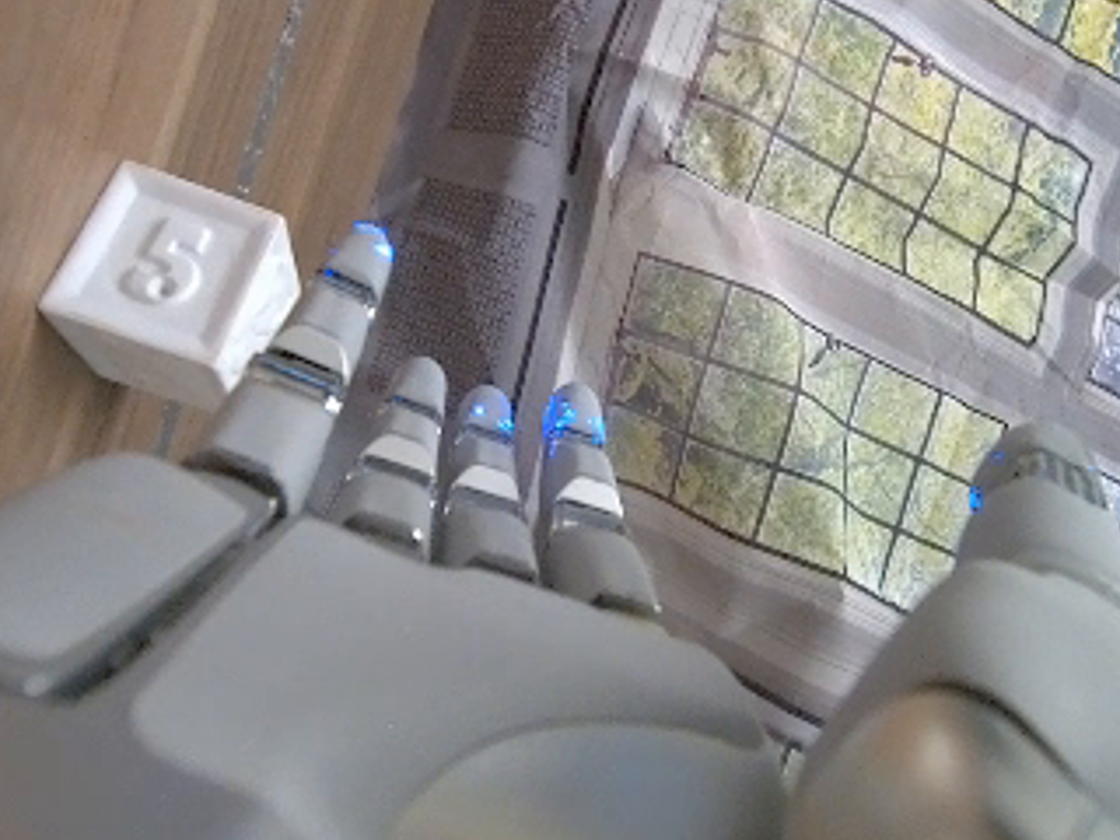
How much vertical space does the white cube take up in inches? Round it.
2
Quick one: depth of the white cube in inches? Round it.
9
